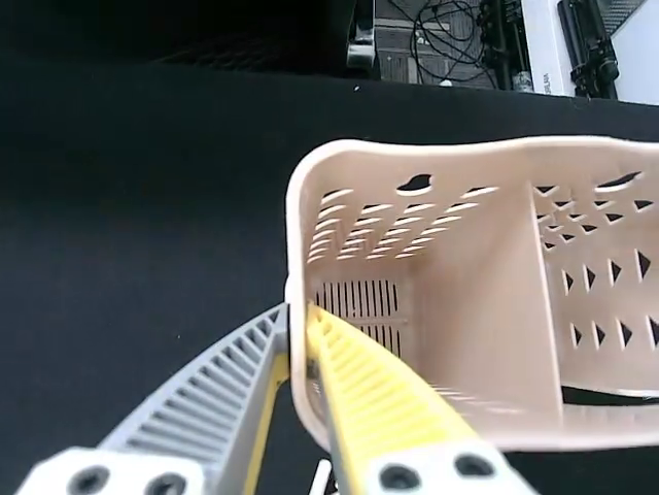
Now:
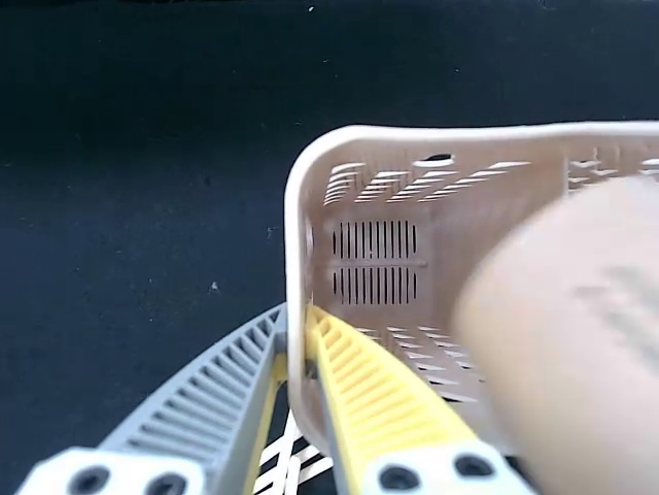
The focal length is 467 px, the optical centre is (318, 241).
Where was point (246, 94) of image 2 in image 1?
hidden
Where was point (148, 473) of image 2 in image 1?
on the gripper
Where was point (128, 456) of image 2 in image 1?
on the gripper
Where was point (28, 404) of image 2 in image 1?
hidden
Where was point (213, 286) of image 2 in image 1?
hidden
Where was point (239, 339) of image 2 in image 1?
on the gripper
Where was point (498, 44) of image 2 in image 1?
hidden
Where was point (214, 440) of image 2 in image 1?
on the gripper
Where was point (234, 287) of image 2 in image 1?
hidden
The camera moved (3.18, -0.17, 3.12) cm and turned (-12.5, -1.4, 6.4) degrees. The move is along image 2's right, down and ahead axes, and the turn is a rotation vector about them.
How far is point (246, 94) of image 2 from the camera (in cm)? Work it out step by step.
Match in image 1: hidden, so can't triangulate
Estimated depth: about 31.7 cm
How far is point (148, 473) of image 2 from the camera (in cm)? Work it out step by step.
Match in image 1: it moves with the camera, so can't triangulate
Estimated depth: about 7.1 cm
